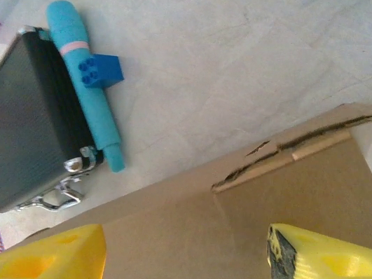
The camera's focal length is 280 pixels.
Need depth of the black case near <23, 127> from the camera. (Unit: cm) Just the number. 38
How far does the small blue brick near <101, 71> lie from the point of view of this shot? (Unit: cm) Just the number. 33
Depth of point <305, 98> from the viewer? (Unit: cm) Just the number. 23
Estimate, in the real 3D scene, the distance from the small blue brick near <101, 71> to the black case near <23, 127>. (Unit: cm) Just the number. 16
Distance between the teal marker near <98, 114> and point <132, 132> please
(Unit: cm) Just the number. 5
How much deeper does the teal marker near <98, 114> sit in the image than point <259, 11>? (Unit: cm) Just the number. 11
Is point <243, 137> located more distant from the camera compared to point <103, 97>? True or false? False
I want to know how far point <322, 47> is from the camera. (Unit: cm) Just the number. 22
